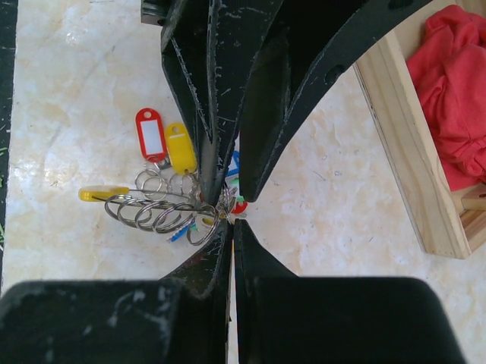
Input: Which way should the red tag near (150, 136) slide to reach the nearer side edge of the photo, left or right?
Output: left
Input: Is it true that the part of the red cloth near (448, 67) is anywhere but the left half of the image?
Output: yes
